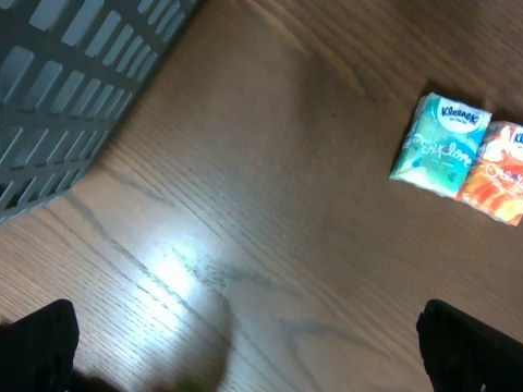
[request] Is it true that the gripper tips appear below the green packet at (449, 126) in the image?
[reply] Yep
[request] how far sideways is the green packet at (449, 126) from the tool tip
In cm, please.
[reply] right: 16.4
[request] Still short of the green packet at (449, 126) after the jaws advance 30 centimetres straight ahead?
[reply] Nope
